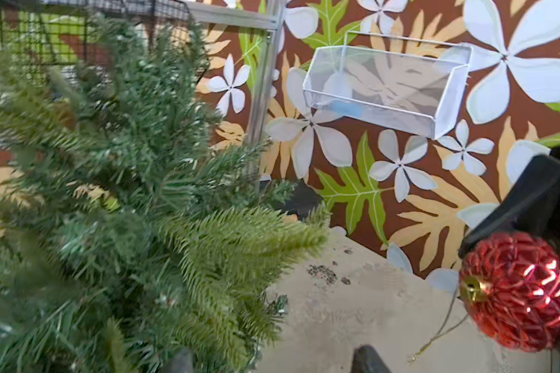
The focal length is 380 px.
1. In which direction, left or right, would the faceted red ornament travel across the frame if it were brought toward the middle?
Left.
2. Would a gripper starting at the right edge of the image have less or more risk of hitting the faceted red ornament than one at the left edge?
More.
